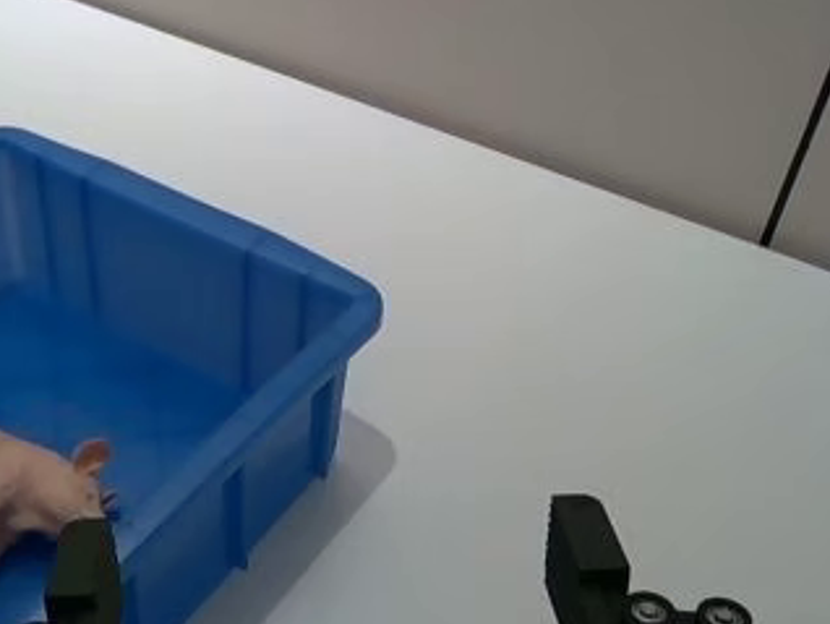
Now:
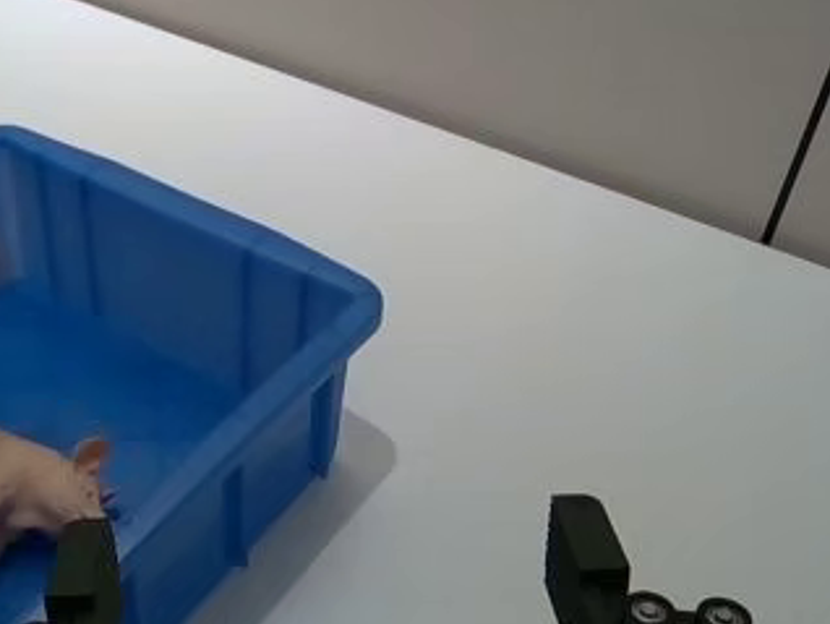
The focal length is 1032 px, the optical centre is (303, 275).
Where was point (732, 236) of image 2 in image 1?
[730, 238]
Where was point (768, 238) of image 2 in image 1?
[767, 241]
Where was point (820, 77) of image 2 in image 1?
[819, 79]
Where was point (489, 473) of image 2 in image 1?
[488, 475]
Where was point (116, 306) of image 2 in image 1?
[116, 308]
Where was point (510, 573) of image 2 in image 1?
[509, 574]
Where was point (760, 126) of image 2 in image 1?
[759, 128]
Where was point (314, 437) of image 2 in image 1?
[314, 438]
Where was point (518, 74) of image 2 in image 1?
[517, 76]
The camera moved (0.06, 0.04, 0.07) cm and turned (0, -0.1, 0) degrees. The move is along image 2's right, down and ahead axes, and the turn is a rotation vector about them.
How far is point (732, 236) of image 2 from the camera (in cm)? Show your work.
Same point in image 1: (730, 238)
Lens distortion: small
Without the rotation = (730, 238) rotated by (0, 0.1, 0) degrees = (732, 238)
Shift in y = 238 - 236 = 2 px, too small to triangulate
Depth ≈ 48.1 cm
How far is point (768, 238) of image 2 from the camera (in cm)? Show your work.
Same point in image 1: (767, 241)
Lens distortion: small
Without the rotation = (767, 241) rotated by (0, 0.1, 0) degrees = (769, 241)
Shift in y = 241 - 238 = 3 px, too small to triangulate
Depth ≈ 48.9 cm
